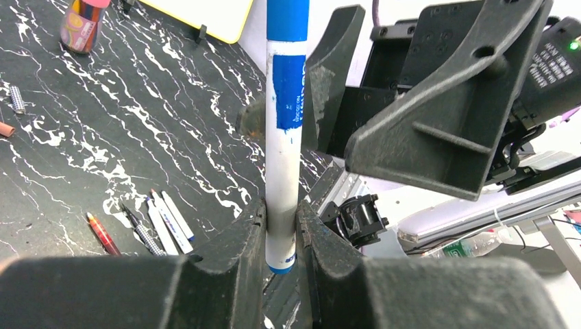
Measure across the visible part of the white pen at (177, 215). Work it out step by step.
Actual span ≈ 8.6 cm
Endpoints: (162, 190), (192, 240)
Span in the image = √((192 - 162)² + (240 - 190)²) = 58 px
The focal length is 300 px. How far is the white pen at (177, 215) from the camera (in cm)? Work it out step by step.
Depth = focal length × actual span / span in the image = 300 × 8.6 / 58 = 44.5 cm
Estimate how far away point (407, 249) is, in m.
0.824
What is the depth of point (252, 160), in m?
0.601
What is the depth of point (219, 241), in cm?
8.7
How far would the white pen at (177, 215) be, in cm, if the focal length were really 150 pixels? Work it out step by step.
Depth = focal length × actual span / span in the image = 150 × 8.6 / 58 = 22.2 cm
